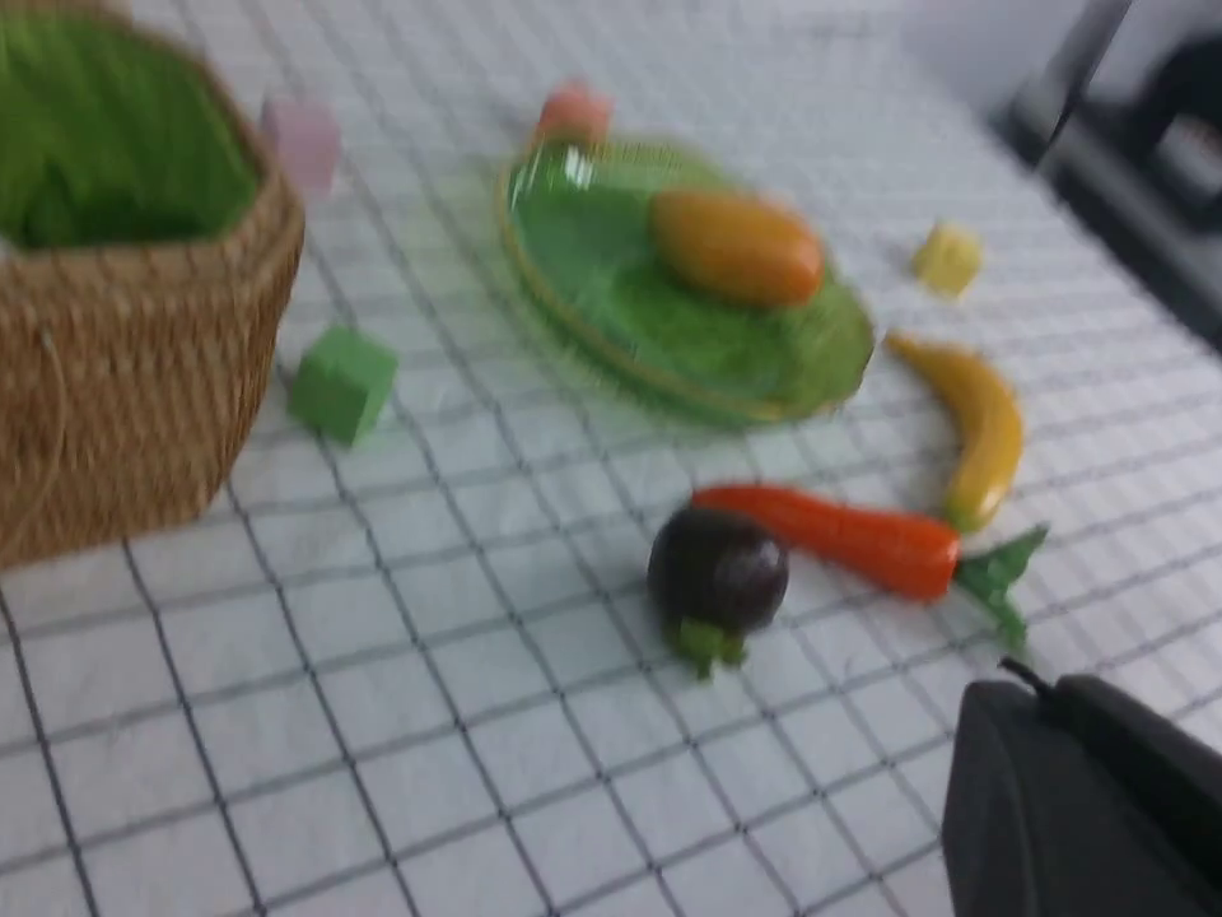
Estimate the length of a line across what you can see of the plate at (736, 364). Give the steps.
Actual span ≈ 24.3 cm
Edge pixels: (528, 150), (817, 413)
Apparent span = sqrt((817 - 528)^2 + (413 - 150)^2) = 391 px
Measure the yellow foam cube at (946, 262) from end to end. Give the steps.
Actual span ≈ 5.0 cm
Edge pixels: (929, 288), (969, 231)
Apparent span = sqrt((969 - 929)^2 + (288 - 231)^2) = 70 px
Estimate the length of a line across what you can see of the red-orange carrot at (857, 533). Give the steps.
Actual span ≈ 11.7 cm
Edge pixels: (737, 485), (953, 572)
Apparent span = sqrt((953 - 737)^2 + (572 - 485)^2) = 233 px
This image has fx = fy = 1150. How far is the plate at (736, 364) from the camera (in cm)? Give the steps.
Distance from the camera = focal length * actual span / apparent span = 1150 * 24.3 / 391 = 71.5 cm
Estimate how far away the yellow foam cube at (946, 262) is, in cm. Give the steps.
Distance from the camera = focal length * actual span / apparent span = 1150 * 5.0 / 70 = 82.1 cm
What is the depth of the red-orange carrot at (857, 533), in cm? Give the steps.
Distance from the camera = focal length * actual span / apparent span = 1150 * 11.7 / 233 = 57.7 cm
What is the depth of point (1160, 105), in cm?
157.7
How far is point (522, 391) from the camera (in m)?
0.608
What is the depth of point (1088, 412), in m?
0.811
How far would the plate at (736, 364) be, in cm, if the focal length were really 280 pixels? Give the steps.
Distance from the camera = focal length * actual span / apparent span = 280 * 24.3 / 391 = 17.4 cm
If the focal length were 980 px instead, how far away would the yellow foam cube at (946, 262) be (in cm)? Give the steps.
Distance from the camera = focal length * actual span / apparent span = 980 * 5.0 / 70 = 70.0 cm
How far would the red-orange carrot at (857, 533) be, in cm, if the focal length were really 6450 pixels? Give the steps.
Distance from the camera = focal length * actual span / apparent span = 6450 * 11.7 / 233 = 323.9 cm
